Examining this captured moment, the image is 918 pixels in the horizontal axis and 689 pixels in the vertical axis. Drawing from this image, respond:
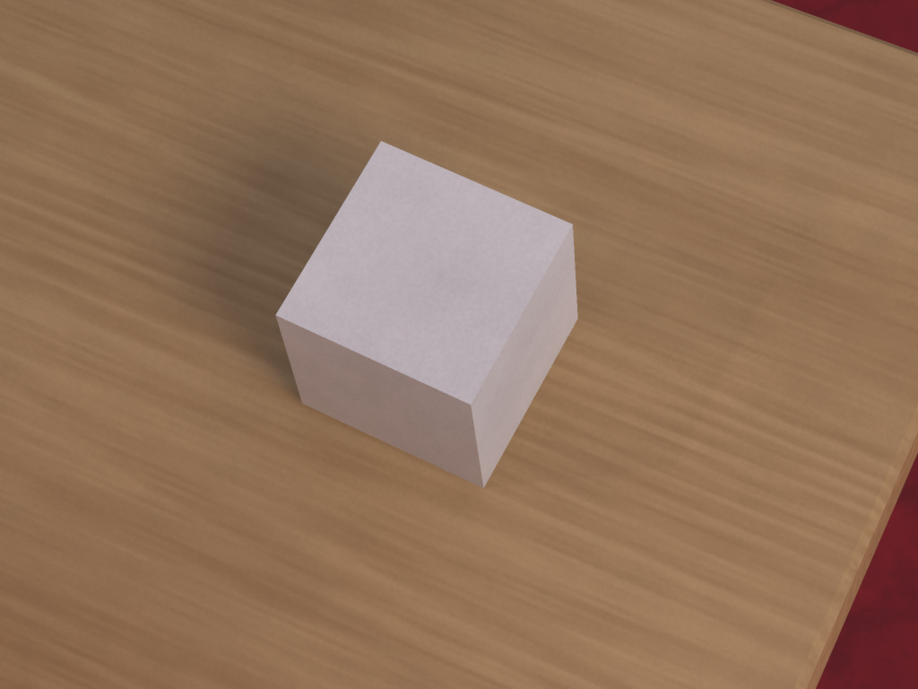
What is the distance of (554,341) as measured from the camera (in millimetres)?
499

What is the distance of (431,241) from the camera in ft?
1.551

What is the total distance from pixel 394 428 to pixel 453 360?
33 millimetres

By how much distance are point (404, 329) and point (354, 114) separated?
0.267ft

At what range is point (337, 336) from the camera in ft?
1.529

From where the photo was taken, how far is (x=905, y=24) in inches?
64.02

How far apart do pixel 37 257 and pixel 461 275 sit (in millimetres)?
102

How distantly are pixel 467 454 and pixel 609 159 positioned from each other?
0.077 m

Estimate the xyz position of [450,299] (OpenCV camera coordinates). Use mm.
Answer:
(-2, -8, 468)

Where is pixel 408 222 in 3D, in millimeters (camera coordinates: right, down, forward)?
(-9, -23, 475)

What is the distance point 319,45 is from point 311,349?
0.091m

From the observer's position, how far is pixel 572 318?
505 millimetres

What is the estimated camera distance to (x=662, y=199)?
1.703 feet

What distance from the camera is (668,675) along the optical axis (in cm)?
47.7

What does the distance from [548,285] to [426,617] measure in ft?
0.221

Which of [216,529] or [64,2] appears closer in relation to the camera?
[216,529]

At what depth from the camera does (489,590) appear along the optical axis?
0.486m

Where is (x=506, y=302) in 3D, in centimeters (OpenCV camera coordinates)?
(0.9, -0.8, 46.7)

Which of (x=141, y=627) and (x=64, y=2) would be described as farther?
(x=64, y=2)

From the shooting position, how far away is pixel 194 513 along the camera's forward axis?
0.497 metres

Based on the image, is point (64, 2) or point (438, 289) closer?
point (438, 289)
